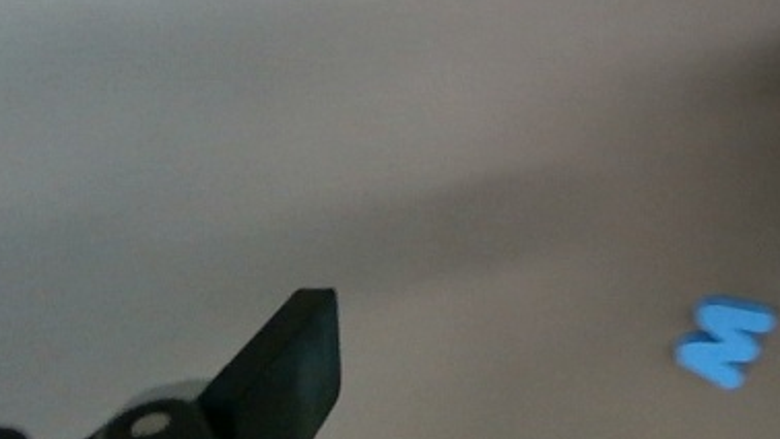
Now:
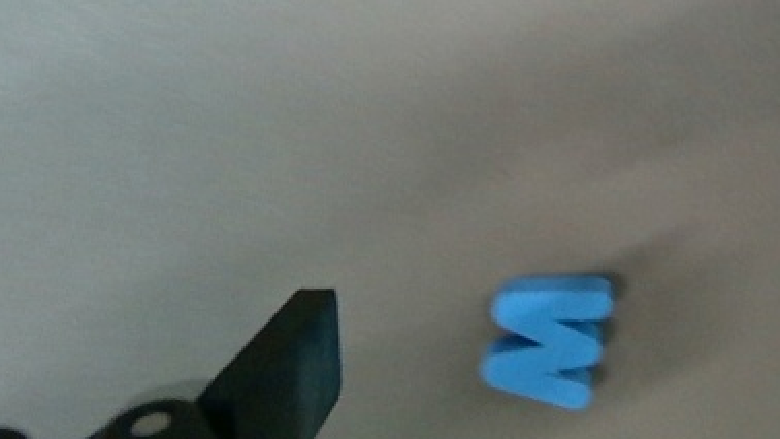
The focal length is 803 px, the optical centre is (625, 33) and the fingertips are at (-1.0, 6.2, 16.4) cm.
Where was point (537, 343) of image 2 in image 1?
[717, 340]
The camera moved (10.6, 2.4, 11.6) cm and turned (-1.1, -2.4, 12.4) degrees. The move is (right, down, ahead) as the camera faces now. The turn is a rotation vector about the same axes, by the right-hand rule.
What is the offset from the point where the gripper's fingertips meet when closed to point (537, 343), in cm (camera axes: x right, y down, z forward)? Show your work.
Match in image 1: (717, 340)
Lens distortion: small
Without the rotation = (717, 340) rotated by (1.1, 2.4, -12.4) degrees = (813, 294)
Shift in x = 813 - 537 = 276 px
Pixels from centre = 813 - 625 = 188 px
Depth = (focal length × move right - pixels from centre × move ahead) / shift = (803 × 10.6 - 188 × 11.6) / 276 = (8511.8 - 2180.8) / 276 = 6331 / 276 = 22.9 cm
Right of the camera = (x - centre x) × depth / focal length = (537 - 625) × 22.9 / 803 = -2.5 cm
Down from the camera = (y - centre y) × depth / focal length = (343 - 33) × 22.9 / 803 = 8.8 cm
From the fingertips = (right, down, depth) - fingertips = (-2.5, 8.8, 22.9) - (-1.0, 6.2, 16.4) = (-1.5, 2.6, 6.5) cm
Between the fingers? no
